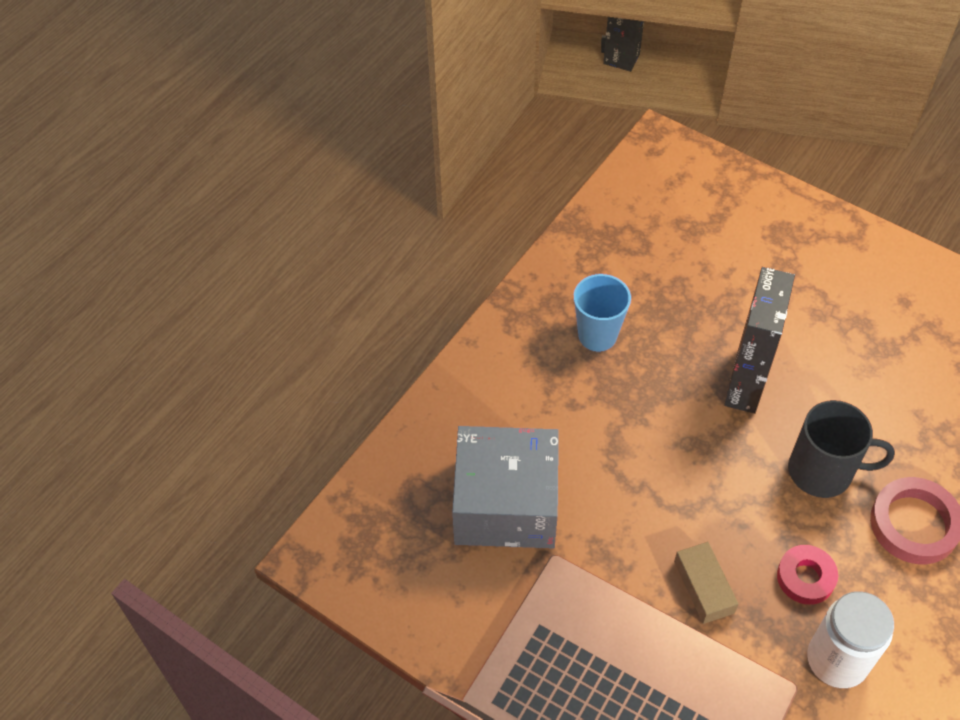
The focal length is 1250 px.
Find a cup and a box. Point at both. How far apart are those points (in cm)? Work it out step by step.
Cup: pixel (600, 304), depth ≈ 172.1 cm
Box: pixel (759, 339), depth ≈ 152.9 cm
Difference across the image ≈ 18.3 cm
Depth difference = 172.1 - 152.9 = 19.2 cm
Total distance = √(difference across the image² + depth difference²) = √(18.3² + 19.2²) = 26.5 cm
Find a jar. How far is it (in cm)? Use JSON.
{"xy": [850, 639], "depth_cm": 135.8}
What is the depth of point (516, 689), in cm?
144.6
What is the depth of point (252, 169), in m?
2.902
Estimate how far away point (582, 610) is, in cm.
149.9
